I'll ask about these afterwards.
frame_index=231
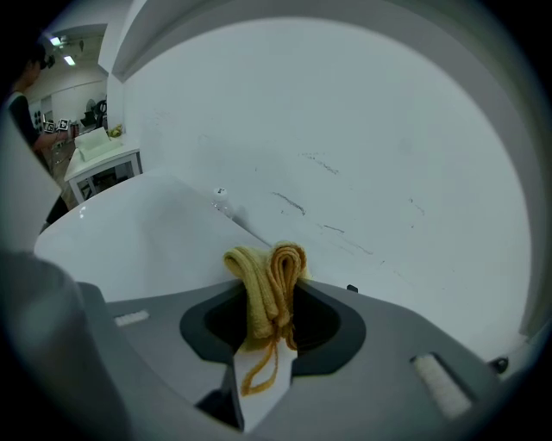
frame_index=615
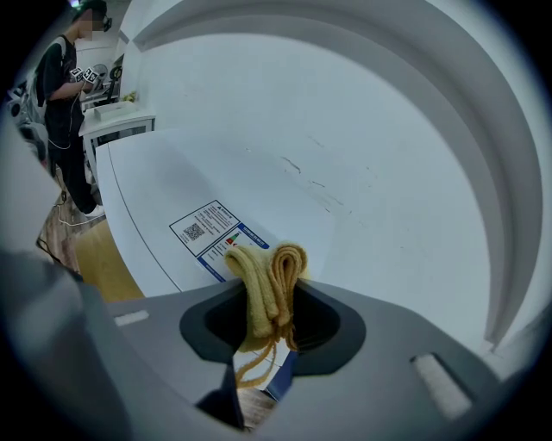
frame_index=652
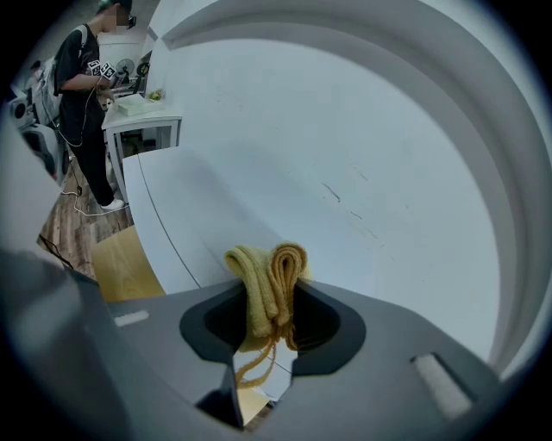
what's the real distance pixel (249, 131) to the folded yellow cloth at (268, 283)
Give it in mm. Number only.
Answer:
548
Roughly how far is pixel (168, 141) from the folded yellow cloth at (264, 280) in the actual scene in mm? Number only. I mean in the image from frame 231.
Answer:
605
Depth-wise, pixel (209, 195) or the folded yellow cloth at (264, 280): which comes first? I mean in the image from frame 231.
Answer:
folded yellow cloth at (264, 280)
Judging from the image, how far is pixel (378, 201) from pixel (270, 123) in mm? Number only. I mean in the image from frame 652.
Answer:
433
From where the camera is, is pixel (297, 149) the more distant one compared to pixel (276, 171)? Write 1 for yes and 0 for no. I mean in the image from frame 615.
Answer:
0
